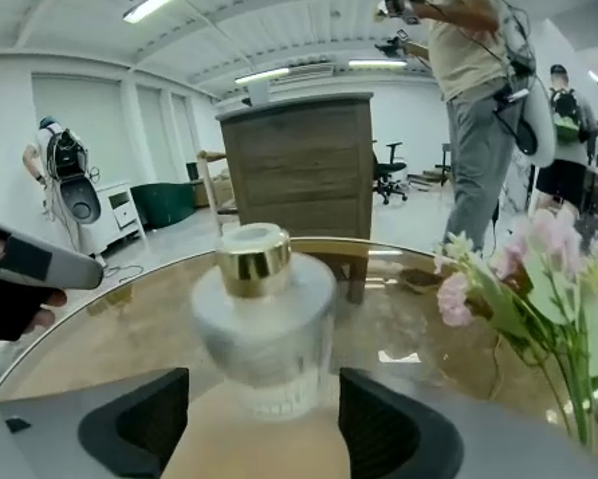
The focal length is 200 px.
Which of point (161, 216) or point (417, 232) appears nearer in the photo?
point (417, 232)

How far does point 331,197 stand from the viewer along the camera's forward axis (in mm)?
669

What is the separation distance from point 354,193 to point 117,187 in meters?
2.534

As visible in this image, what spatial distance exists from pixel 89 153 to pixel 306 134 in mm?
3212

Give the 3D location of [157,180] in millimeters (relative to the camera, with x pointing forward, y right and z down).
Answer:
(3095, -2488, -1155)

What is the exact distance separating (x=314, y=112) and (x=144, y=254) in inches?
75.50

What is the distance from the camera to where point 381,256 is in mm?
276

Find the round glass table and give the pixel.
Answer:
(107, 334)

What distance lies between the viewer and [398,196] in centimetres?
288.0

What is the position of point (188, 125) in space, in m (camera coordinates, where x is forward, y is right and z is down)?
(3.962, -2.390, -2.694)

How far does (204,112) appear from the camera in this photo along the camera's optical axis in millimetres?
4230

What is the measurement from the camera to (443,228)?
1610 mm

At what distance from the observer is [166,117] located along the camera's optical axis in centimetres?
319.4

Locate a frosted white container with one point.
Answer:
(267,321)

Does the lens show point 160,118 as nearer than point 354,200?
No

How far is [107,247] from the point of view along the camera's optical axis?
2014mm

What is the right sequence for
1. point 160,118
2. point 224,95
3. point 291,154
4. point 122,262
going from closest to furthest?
point 291,154, point 122,262, point 160,118, point 224,95

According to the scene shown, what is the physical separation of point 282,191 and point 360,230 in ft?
0.963

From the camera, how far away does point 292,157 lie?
2.061 ft
